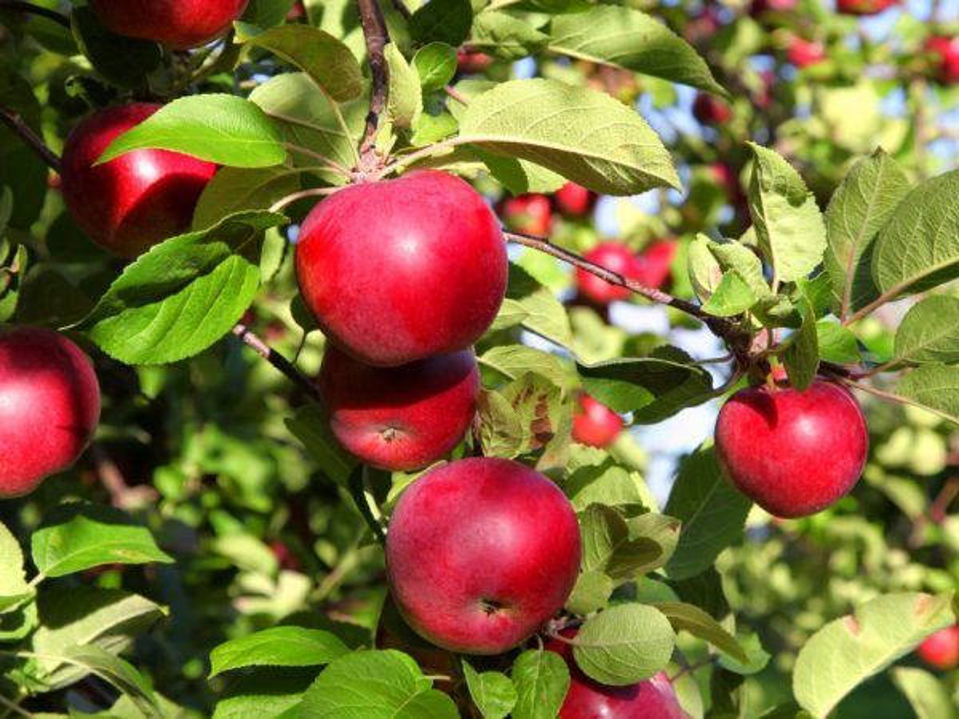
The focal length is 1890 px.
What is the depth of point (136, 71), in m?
0.793
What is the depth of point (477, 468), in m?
0.689
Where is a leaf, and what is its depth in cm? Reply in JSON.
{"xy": [571, 135], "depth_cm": 67.0}
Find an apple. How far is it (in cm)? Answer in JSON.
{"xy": [403, 267], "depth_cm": 64.2}
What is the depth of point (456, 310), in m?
0.653
